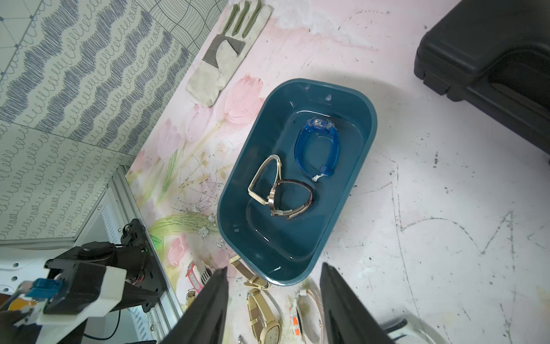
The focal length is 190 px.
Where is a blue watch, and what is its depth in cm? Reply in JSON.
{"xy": [321, 125], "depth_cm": 27.4}
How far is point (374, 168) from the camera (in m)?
0.265
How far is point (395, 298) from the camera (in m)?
0.225
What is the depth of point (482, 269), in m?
0.198
